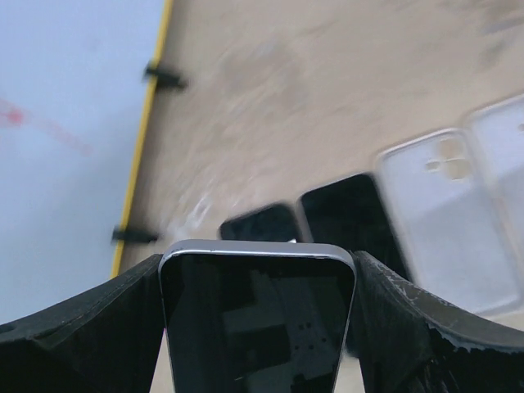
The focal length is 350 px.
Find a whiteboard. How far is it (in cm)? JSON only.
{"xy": [37, 88], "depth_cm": 26.9}
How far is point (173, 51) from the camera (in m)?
0.350
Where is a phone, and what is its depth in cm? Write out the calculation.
Position in the image: (256, 295)
Edge pixels: (164, 316), (349, 316)
Span in pixels = 349 - 164 = 185 px
Physical span ~ 6.4 cm
Depth = focal length * physical span / span in pixels = 350 * 6.4 / 185 = 12.1 cm
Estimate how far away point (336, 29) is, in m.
0.316
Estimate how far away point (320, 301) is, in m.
0.120
